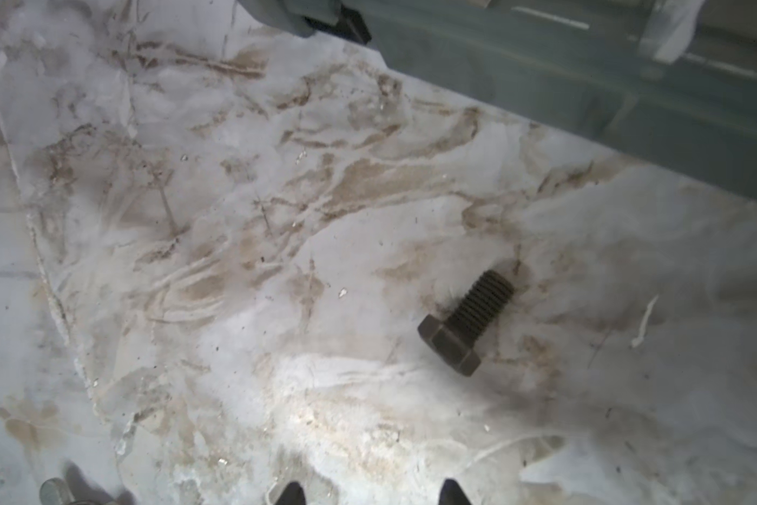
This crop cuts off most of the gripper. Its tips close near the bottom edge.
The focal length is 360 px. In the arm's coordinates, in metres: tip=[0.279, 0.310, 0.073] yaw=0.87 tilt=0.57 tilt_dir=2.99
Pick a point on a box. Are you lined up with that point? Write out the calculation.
Box: at (592, 66)
Spot straight below the gripper: (417, 429)
Error right in the picture ≈ 0.052 m
Error up in the picture ≈ 0.100 m
Picture right, in the arm's axes = (cos(yaw), sin(yaw)) = (cos(0.87), sin(0.87)) = (0.645, 0.764)
Picture up, in the arm's axes = (-sin(yaw), cos(yaw)) = (-0.764, 0.645)
Move = error right × picture right + error up × picture up = 0.052 × (0.645, 0.764) + 0.100 × (-0.764, 0.645) = (-0.043, 0.104) m
Target = tip + move = (0.279, 0.310) + (-0.043, 0.104) = (0.236, 0.414) m
Distance to move = √((-0.043)² + 0.104²) = 0.113 m
Lined up (within 0.02 m)? 0.113 ≥ 0.02, so no
